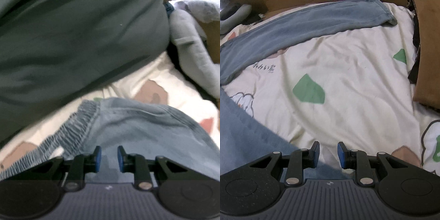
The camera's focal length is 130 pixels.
1. Farther one, the cream printed bedsheet near (348, 84) or the point at (427, 94)?
A: the point at (427, 94)
B: the cream printed bedsheet near (348, 84)
B: the cream printed bedsheet near (348, 84)
2. Farther one, the point at (342, 65) or the point at (299, 12)?
A: the point at (342, 65)
B: the point at (299, 12)
B: the point at (299, 12)
3. Farther one, the point at (371, 42) or the point at (420, 50)?
A: the point at (420, 50)
B: the point at (371, 42)
B: the point at (371, 42)
